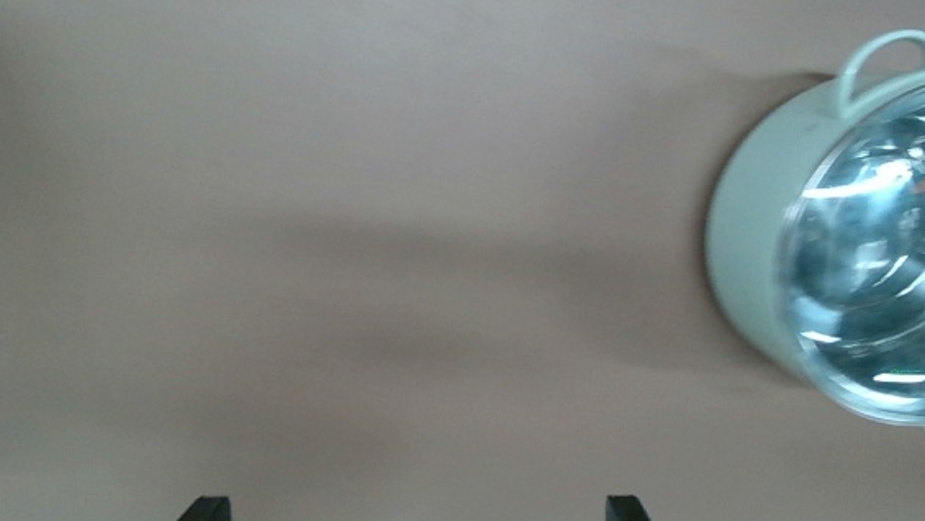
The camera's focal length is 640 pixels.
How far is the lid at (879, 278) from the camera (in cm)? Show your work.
Real size ≈ 21.5 cm
Opposite edges: (879, 110), (879, 418)
Size in the image = 418 - 110 = 308 px
Distance from the camera = focal length * real size / size in the image = 640 * 21.5 / 308 = 44.7 cm
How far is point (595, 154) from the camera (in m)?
0.53
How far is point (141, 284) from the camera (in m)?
0.54
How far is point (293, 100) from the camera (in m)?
0.51
